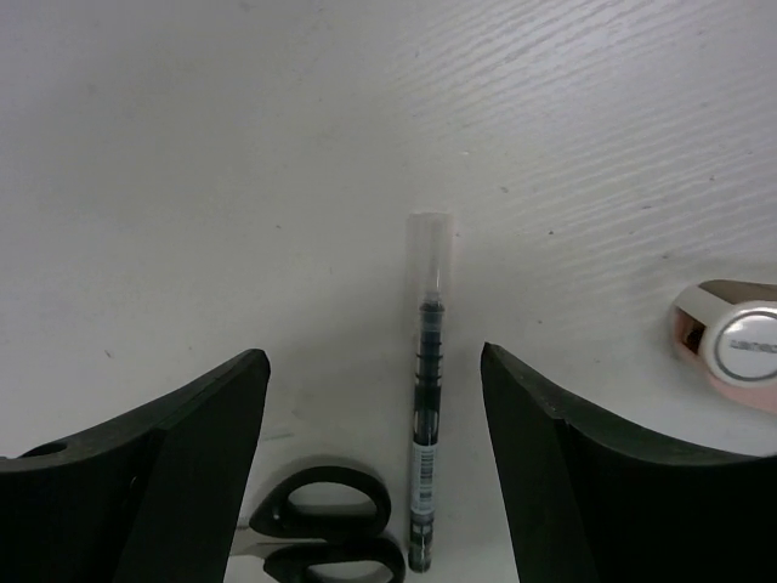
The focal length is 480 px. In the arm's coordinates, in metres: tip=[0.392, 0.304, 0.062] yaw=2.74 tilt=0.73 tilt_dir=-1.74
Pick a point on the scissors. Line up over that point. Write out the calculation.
Scissors: at (295, 541)
Going straight down, the gripper lands at: (393, 333)
Gap right in the picture ≈ -0.043 m
Gap up in the picture ≈ -0.092 m
Picture right, in the arm's axes = (cos(yaw), sin(yaw)) = (cos(2.74), sin(2.74)) = (-0.920, 0.391)
Picture up, in the arm's axes = (-sin(yaw), cos(yaw)) = (-0.391, -0.920)
Move = gap right · picture right + gap up · picture up = -0.043 · (-0.920, 0.391) + (-0.092) · (-0.391, -0.920) = (0.076, 0.068) m
Target = tip + move = (0.392, 0.304) + (0.076, 0.068) = (0.468, 0.372) m
Length of the move = √(0.076² + 0.068²) = 0.102 m
Lined up already (within 0.02 m)? 0.102 ≥ 0.02, so no
